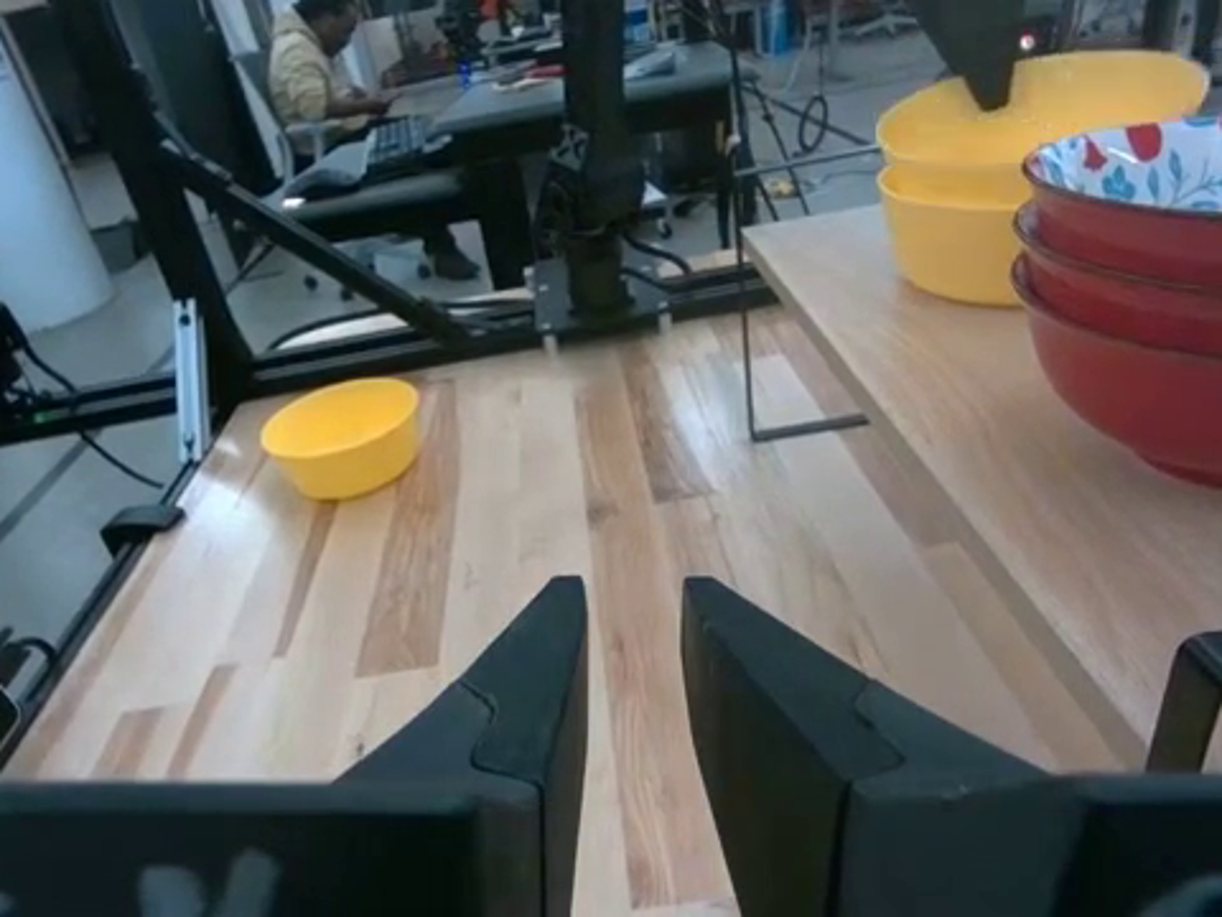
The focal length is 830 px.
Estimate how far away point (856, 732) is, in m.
0.065
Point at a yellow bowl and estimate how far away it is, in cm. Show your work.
Location: (342, 449)
Endpoints: (263, 439), (418, 439)
Size in pixels = 418 - 263 = 155 px
Real size ~ 11.6 cm
Distance = focal length * real size / size in pixels = 830 * 11.6 / 155 = 62.1 cm
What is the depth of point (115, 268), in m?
3.920
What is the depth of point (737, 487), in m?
0.530
